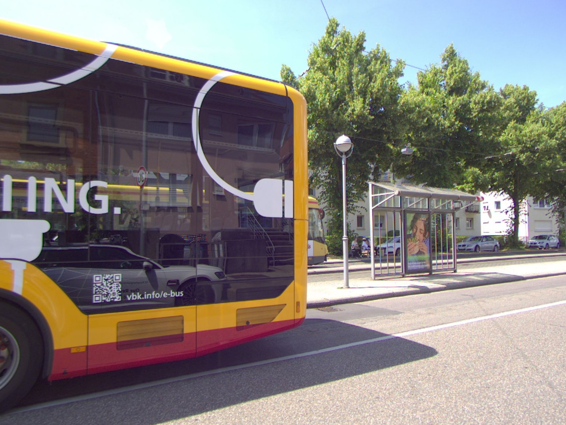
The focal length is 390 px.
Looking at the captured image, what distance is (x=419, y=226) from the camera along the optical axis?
41.4ft

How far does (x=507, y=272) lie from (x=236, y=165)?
10686 millimetres

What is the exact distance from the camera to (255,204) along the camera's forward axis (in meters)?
4.30

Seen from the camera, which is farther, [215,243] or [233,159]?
[233,159]

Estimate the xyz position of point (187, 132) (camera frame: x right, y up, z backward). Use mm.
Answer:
(-971, 779, -3874)

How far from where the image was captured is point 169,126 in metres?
3.93

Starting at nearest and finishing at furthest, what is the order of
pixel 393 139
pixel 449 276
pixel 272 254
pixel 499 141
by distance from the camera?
1. pixel 272 254
2. pixel 449 276
3. pixel 393 139
4. pixel 499 141

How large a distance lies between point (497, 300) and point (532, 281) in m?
3.73

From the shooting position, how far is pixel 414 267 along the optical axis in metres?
12.4

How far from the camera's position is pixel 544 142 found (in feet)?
106

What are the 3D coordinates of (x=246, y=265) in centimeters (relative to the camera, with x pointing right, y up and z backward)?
(-40, -55, -413)

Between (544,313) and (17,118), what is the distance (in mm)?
8155

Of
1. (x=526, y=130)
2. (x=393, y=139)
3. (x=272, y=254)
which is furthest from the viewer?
(x=526, y=130)

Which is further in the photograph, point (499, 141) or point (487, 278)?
point (499, 141)

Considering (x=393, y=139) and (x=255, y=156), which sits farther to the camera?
(x=393, y=139)

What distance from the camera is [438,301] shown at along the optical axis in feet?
26.9

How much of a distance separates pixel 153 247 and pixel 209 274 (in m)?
0.61

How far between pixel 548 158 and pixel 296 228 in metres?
38.9

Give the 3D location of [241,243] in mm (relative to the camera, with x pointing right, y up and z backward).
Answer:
(-468, -329, -4277)

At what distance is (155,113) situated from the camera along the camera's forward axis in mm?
3838

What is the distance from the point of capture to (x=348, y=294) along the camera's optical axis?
8.69m

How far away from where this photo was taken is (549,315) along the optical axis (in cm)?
676

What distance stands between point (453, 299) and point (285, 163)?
571cm
